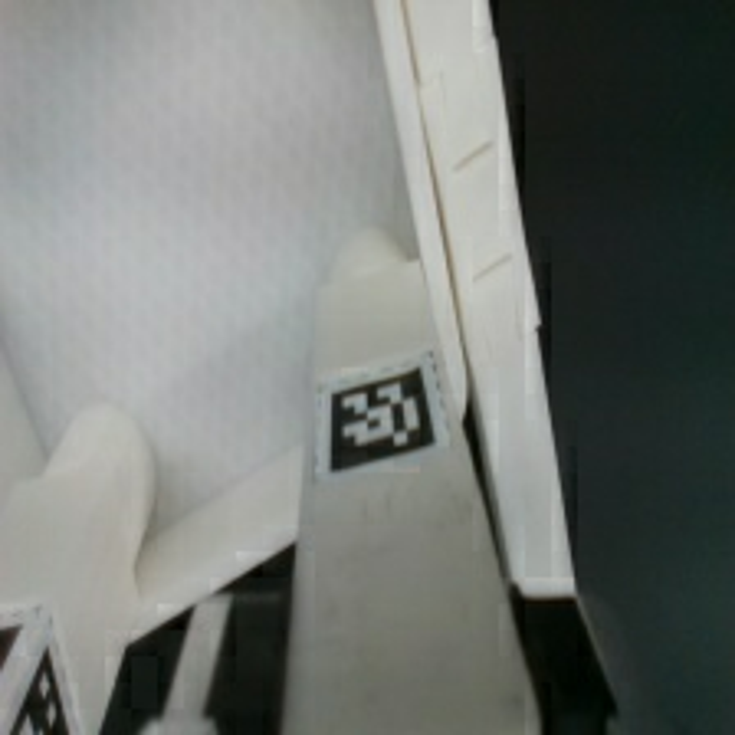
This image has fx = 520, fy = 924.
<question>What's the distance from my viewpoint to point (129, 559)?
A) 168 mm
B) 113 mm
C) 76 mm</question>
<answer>A</answer>
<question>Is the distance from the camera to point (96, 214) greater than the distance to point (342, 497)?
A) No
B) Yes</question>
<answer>B</answer>
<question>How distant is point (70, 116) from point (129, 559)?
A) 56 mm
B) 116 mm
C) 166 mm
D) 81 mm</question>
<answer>D</answer>
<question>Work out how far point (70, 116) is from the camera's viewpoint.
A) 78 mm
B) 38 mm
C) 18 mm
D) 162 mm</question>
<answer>D</answer>
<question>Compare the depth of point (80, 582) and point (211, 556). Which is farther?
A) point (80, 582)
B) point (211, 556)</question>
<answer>B</answer>
